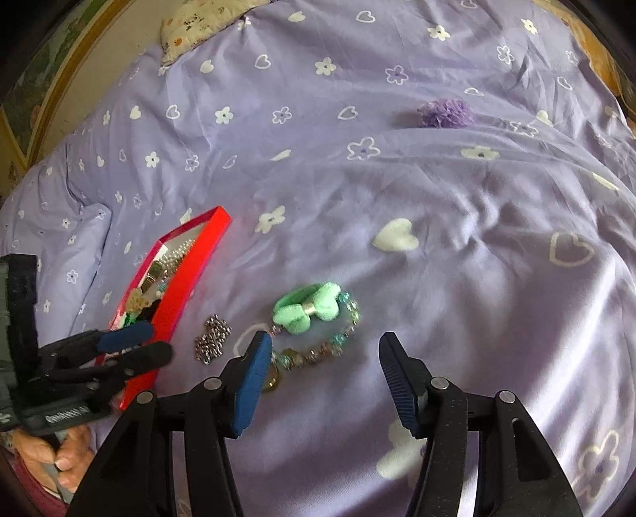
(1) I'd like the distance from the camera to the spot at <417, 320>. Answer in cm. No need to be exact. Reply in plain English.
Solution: Its depth is about 14cm.
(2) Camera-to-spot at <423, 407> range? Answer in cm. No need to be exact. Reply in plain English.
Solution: It's roughly 7cm from the lens.
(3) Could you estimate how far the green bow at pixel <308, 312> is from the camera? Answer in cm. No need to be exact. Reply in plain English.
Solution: Close to 15cm.
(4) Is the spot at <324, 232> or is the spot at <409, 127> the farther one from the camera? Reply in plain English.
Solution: The spot at <409, 127> is farther.
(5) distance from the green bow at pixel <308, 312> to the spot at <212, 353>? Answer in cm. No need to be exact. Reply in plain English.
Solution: 10cm or so.
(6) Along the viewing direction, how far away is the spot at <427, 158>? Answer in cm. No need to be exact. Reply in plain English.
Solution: It's 22cm away.
